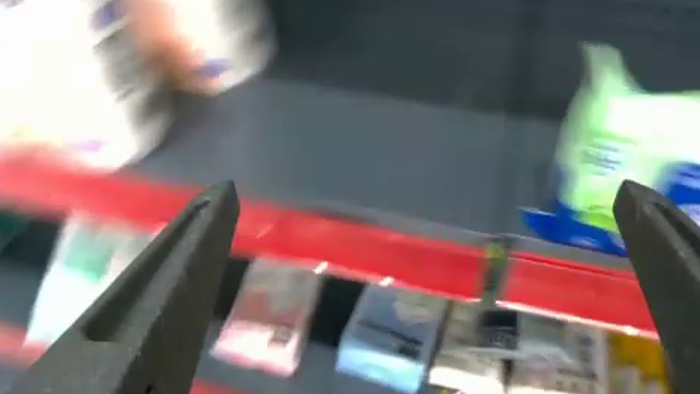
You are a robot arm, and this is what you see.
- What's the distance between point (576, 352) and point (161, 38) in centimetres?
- ~60.7 cm.
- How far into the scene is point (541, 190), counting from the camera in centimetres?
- ~35.1 cm.
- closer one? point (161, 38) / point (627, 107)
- Point (627, 107).
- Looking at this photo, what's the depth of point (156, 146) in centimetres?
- ~40.5 cm.
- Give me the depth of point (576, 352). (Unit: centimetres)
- ~62.7 cm.
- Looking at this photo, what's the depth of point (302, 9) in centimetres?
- ~53.2 cm.
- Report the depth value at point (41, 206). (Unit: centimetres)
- ~40.6 cm.
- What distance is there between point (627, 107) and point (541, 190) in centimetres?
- ~11.2 cm.
